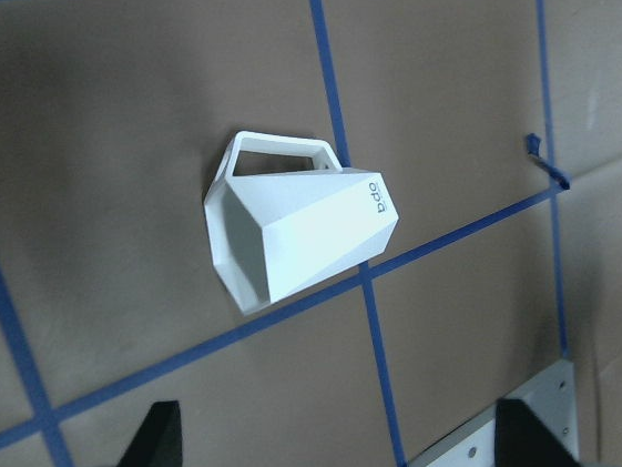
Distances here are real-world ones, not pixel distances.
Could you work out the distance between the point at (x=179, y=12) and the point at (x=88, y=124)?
8.8 centimetres.

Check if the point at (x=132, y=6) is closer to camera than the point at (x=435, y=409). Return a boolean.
True

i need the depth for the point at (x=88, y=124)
29.1 centimetres.

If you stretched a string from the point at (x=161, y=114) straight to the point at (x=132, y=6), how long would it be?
6.3 centimetres.

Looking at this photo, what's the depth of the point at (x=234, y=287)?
32.7 centimetres.

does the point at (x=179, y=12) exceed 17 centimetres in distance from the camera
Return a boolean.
True

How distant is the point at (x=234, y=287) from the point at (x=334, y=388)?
14.4 centimetres.

